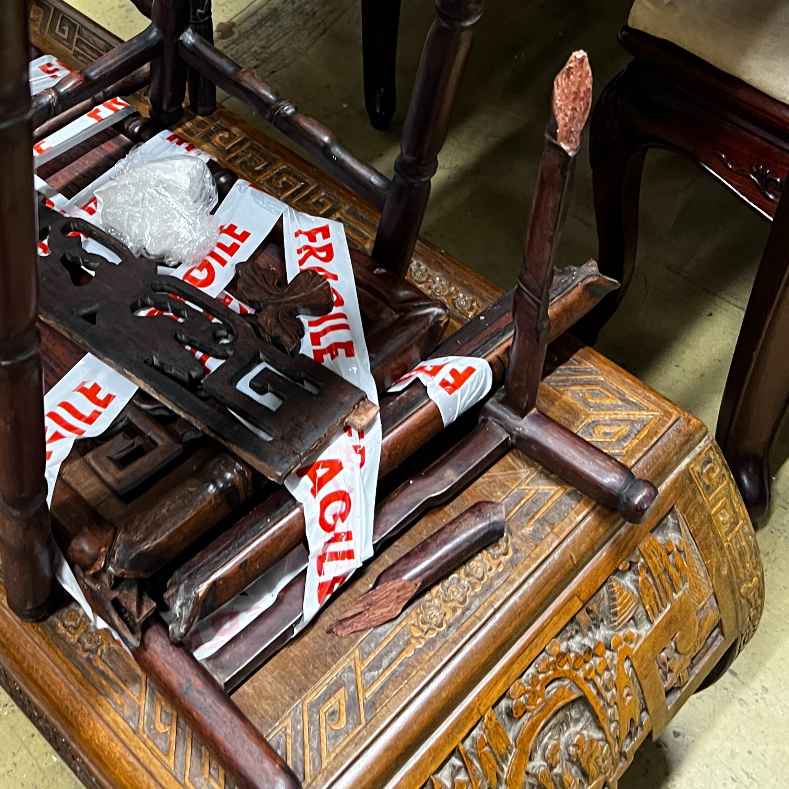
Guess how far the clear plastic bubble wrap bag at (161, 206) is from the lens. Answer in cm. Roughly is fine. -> 126 cm
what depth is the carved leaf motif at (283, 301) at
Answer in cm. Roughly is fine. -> 117 cm
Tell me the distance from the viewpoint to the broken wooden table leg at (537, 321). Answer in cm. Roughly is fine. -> 107 cm
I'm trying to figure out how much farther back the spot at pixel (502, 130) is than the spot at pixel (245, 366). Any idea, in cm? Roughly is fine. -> 56 cm
